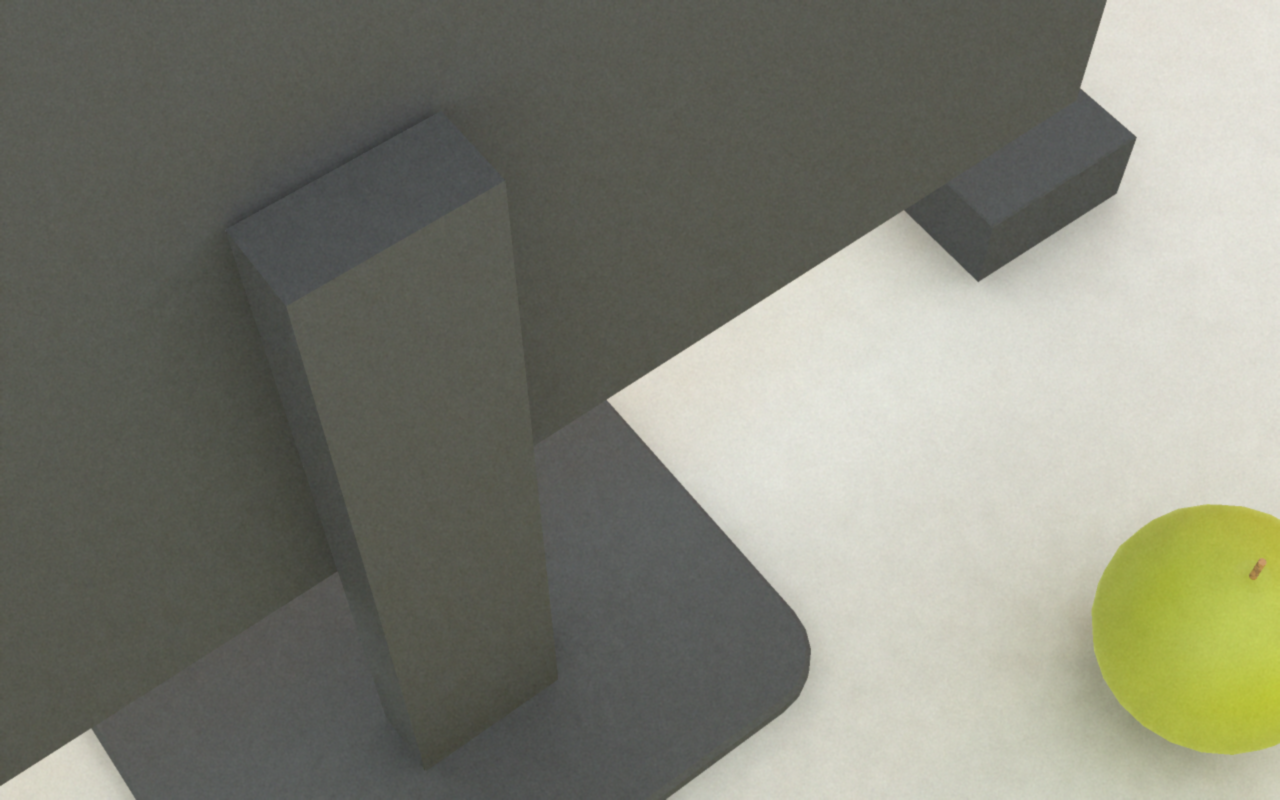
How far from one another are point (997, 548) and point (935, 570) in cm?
2.5

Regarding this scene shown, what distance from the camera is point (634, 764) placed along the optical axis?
590mm

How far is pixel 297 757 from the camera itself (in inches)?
23.29

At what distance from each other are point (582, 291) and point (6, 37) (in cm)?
20.9

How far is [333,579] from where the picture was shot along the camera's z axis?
2.058ft

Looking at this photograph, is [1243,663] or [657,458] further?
[657,458]

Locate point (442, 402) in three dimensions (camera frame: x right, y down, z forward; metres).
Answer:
(-0.048, 0.001, 0.427)

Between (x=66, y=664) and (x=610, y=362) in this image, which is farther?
(x=610, y=362)

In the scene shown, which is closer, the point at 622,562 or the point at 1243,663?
the point at 1243,663

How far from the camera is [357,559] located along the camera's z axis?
0.46 m

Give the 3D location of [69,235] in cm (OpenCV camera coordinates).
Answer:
(-11.3, -3.2, 34.6)

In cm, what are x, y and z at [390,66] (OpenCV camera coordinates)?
(-5.3, -7.1, 37.0)

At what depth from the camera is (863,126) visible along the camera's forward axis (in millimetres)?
522

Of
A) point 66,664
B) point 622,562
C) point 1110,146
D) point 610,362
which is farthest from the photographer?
point 1110,146

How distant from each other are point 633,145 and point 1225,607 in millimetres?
247

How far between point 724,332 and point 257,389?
0.30 m

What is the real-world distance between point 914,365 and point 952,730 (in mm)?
152

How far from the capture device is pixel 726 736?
59.5cm

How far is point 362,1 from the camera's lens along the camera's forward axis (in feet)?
1.15

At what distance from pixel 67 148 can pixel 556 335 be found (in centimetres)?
18.7

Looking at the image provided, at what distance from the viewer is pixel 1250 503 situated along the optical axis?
65.4cm

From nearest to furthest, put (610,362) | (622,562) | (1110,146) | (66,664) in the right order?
1. (66,664)
2. (610,362)
3. (622,562)
4. (1110,146)

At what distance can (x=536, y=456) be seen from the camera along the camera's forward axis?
65.4 centimetres
